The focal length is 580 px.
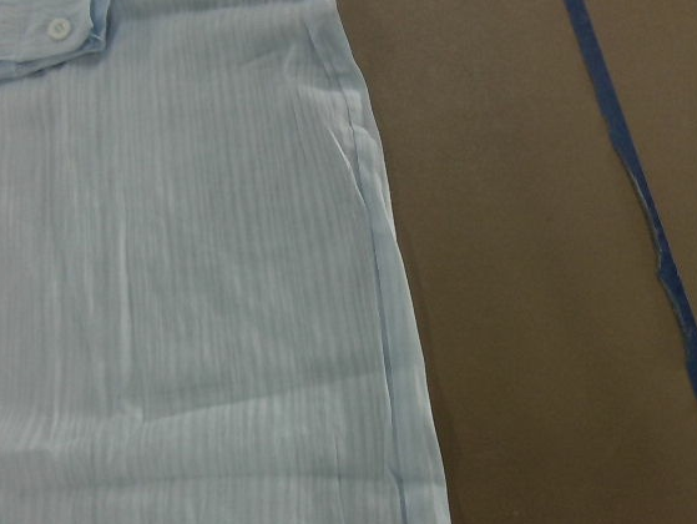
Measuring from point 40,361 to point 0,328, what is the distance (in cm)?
2.7

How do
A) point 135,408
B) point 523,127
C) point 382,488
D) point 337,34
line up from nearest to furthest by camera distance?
1. point 382,488
2. point 135,408
3. point 523,127
4. point 337,34

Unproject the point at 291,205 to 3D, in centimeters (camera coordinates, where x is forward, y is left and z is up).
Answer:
(27.7, 2.7, 2.7)

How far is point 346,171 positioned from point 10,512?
0.692 feet

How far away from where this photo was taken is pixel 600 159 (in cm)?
26.8

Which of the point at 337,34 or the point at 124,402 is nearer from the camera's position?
the point at 124,402

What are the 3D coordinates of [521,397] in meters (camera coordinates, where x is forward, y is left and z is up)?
(0.240, -0.073, -0.057)

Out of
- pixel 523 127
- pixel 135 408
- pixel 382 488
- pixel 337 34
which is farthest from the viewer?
pixel 337 34

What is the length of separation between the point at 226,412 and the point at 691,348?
19.9cm

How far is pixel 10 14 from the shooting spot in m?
0.327

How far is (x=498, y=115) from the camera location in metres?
0.280

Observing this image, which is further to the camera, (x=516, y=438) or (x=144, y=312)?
(x=144, y=312)

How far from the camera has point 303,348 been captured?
256 millimetres

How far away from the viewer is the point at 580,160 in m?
0.269

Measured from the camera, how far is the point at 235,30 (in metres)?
0.310

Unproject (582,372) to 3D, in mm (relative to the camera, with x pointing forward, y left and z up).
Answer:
(240, -98, -46)

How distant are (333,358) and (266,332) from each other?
33 millimetres

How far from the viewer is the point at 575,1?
0.967 ft

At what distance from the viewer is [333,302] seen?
10.23 inches

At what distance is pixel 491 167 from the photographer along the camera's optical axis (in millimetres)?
272

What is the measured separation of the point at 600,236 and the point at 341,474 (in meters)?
0.154

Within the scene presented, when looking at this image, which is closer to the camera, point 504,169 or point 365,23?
point 504,169

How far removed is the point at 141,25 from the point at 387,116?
5.81 inches
